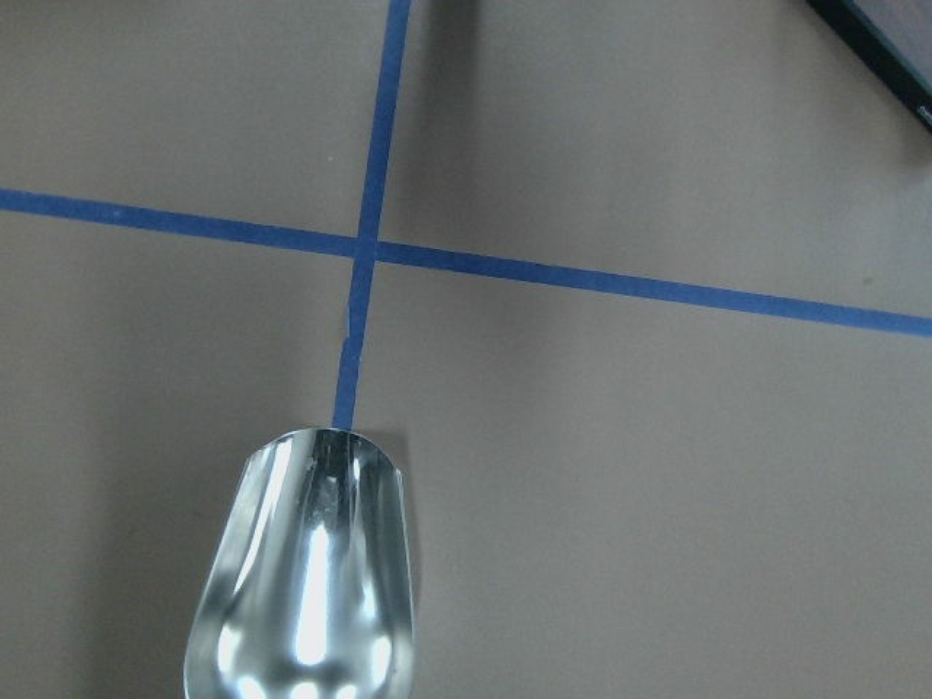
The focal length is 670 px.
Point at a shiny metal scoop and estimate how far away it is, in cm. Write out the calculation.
Position in the image: (306, 584)
Opposite edges: (213, 563), (409, 563)
Span in the image = 409 - 213 = 196 px
Actual span ~ 8.9 cm
Distance from the camera = focal length * actual span / span in the image = 670 * 8.9 / 196 = 30.4 cm
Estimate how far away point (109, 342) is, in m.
0.320
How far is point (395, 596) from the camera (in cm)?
31.1
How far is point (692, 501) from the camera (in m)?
0.343
